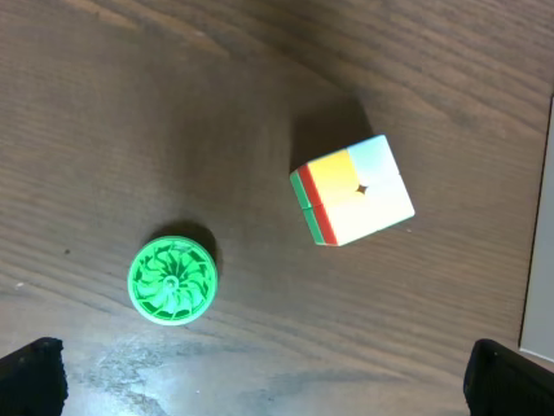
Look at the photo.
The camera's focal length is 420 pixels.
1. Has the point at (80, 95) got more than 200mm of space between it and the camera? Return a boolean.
True
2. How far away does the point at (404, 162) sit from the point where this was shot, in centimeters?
~29.6cm.
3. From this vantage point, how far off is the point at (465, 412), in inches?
~11.5in.
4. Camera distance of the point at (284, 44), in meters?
~0.287m.
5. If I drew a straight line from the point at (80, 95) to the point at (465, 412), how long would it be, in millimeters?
~333mm.
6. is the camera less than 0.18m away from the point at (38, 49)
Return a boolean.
False
